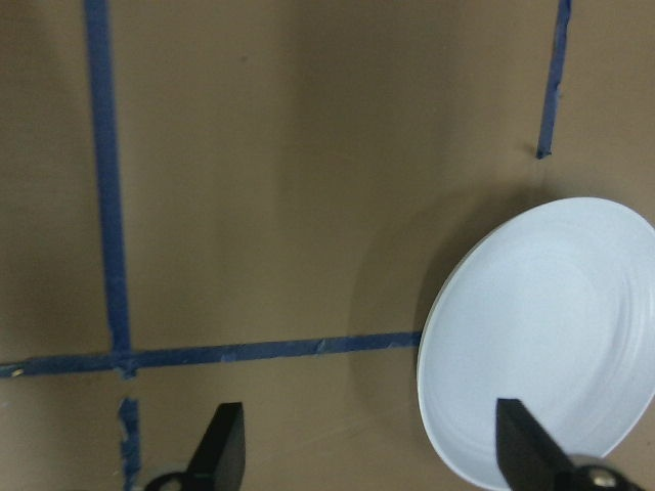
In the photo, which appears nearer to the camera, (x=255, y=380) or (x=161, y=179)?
(x=161, y=179)

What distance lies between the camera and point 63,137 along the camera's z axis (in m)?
0.213

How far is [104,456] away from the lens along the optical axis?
0.828 ft

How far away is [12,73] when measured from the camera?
201mm

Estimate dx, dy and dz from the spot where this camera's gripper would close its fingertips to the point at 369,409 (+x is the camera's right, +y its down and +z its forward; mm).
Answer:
(12, 44, 137)

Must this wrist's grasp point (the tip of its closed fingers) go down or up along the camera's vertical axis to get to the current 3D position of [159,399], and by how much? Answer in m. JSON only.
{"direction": "down", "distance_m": 0.024}

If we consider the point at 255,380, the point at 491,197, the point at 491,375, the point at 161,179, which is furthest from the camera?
the point at 491,375

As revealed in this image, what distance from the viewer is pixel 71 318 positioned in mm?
231

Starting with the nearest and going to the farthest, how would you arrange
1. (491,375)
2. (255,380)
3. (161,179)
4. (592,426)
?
1. (161,179)
2. (255,380)
3. (491,375)
4. (592,426)

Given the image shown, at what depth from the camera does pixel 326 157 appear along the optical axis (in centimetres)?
25.2

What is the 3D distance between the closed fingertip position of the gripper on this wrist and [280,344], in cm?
11.5

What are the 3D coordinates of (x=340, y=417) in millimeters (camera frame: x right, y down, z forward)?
(6, 105, 292)

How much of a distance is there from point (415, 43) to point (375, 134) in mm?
52

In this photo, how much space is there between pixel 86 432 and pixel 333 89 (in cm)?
21.9

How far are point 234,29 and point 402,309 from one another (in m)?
0.178

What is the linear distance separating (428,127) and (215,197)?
0.123 metres

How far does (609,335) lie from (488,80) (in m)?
0.209

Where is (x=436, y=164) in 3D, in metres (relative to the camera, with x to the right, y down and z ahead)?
(0.061, -0.048, 0.272)

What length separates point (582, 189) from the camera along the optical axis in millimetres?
309

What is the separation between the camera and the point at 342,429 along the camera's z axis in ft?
0.965

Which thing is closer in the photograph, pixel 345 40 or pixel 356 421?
pixel 345 40

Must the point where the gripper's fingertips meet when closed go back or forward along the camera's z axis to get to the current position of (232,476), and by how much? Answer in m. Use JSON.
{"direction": "back", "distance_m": 0.028}

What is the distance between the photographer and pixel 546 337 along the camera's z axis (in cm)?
32.6

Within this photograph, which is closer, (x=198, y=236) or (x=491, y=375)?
(x=198, y=236)

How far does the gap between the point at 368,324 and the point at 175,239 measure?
0.396 ft

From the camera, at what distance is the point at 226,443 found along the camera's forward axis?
125 millimetres

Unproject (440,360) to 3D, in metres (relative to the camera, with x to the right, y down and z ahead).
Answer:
(0.068, 0.070, 0.293)
